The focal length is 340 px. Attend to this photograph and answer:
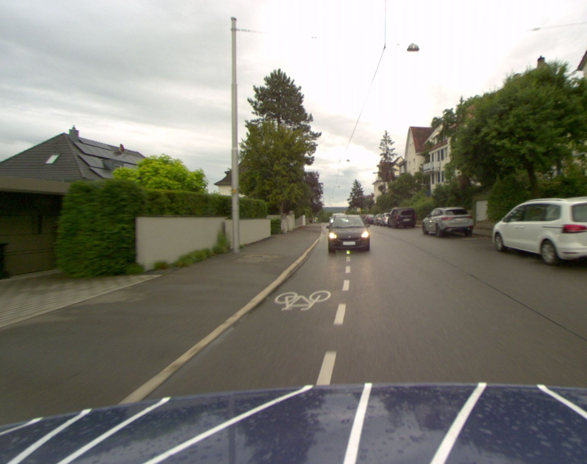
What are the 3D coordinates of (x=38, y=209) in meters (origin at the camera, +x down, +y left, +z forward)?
(-0.70, 6.97, 11.50)

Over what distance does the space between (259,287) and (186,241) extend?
451cm

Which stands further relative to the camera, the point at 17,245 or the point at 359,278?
the point at 17,245

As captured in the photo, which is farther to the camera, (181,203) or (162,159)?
(162,159)

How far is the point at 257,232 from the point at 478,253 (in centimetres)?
1129

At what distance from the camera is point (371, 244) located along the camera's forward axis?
51.9ft

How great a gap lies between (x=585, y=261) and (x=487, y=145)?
11.1 meters

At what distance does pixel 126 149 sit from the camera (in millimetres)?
42447

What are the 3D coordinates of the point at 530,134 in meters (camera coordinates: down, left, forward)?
(-4.89, -11.87, 14.58)

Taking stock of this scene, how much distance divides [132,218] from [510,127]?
15731 mm

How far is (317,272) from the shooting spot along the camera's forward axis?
9.74 metres

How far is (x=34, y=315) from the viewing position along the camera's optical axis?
6.39 m

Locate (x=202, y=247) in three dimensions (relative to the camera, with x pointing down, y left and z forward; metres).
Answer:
(0.51, 2.96, 12.83)

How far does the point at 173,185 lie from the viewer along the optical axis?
16.3m

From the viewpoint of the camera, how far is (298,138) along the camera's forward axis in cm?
3095

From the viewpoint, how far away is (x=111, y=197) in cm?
914

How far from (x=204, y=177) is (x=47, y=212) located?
6838 mm

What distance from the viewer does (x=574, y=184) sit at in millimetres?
14554

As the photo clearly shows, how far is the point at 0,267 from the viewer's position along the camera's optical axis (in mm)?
10025

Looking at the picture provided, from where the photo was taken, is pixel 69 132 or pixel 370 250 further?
pixel 69 132

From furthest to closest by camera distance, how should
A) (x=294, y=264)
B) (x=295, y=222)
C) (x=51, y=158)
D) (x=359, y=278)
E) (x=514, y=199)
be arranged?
(x=51, y=158) > (x=295, y=222) > (x=514, y=199) > (x=294, y=264) > (x=359, y=278)

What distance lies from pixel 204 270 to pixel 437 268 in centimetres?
635

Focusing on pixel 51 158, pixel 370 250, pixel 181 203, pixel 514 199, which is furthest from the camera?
pixel 51 158
